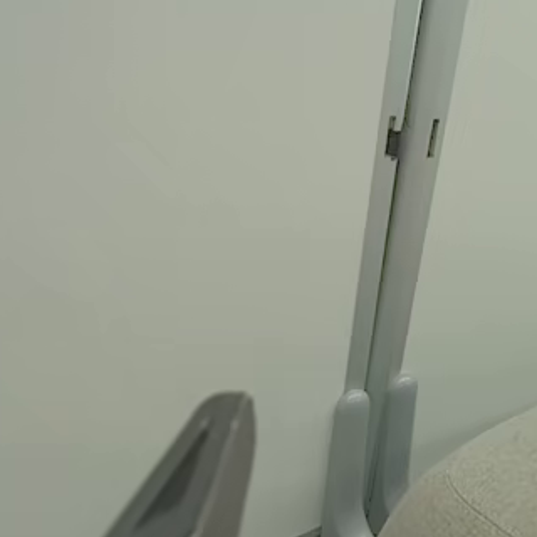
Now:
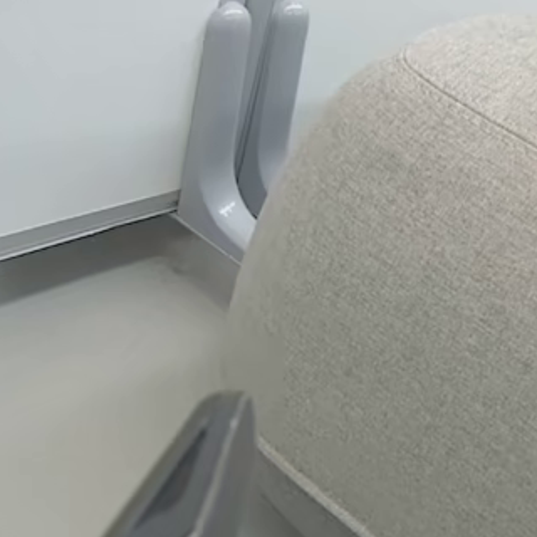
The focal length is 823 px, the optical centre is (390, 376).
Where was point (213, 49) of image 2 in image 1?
[341, 425]
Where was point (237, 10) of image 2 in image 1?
[358, 395]
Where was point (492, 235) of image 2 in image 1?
out of view
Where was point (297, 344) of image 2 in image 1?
out of view
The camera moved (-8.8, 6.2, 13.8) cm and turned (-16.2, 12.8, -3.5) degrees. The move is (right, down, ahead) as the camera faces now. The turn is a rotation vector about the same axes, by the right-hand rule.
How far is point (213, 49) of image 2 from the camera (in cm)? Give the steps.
In image 1: (341, 425)
Lens distortion: small
Without the rotation = (341, 425) rotated by (16.2, -12.8, 3.5) degrees = (150, 176)
Disparity in y = 176 − 49 = 127 px
Pixels from centre = 176 − 376 = -200 px
Depth = (focal length × move down − pixels from centre × move ahead) / disparity = (823 × 6.2 − (-200) × 13.8) / 127 = (5102.6 − (-2760)) / 127 = 7862.6 / 127 = 61.9 cm
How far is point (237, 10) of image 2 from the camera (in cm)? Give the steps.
In image 1: (358, 395)
Lens distortion: small
Without the rotation = (358, 395) rotated by (16.2, -12.8, 3.5) degrees = (170, 145)
Disparity in y = 145 − 10 = 135 px
Pixels from centre = 145 − 376 = -231 px
Depth = (focal length × move down − pixels from centre × move ahead) / disparity = (823 × 6.2 − (-231) × 13.8) / 135 = (5102.6 − (-3187.8)) / 135 = 8290.4 / 135 = 61.4 cm
